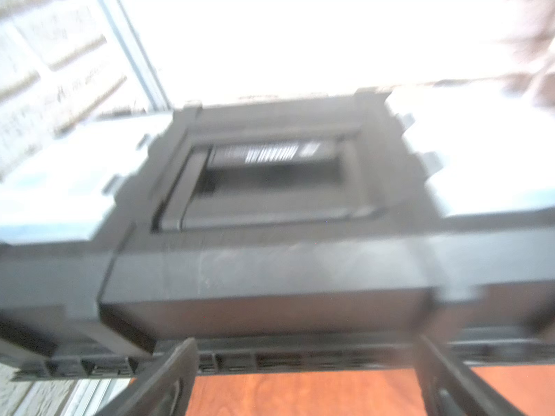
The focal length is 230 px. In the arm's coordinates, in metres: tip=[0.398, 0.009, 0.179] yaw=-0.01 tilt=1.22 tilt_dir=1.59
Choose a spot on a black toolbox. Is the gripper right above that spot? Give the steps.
Black toolbox: pixel (268, 281)
Spot straight below the gripper: (322, 402)
Offset right in the image ≈ -0.019 m
Offset up in the image ≈ 0.027 m
Image right, in the arm's axes = (cos(yaw), sin(yaw)) = (cos(-0.01), sin(-0.01)) = (1.000, -0.010)
Image up, in the arm's axes = (-sin(yaw), cos(yaw)) = (0.010, 1.000)
Move = offset right * image right + offset up * image up = -0.019 * (1.000, -0.010) + 0.027 * (0.010, 1.000) = (-0.019, 0.027) m
New position = tip + move = (0.398, 0.009) + (-0.019, 0.027) = (0.379, 0.036) m
Distance to move = sqrt((-0.019)^2 + 0.027^2) = 0.033 m
Lined up (within 0.02 m)? 0.033 >= 0.02, so no
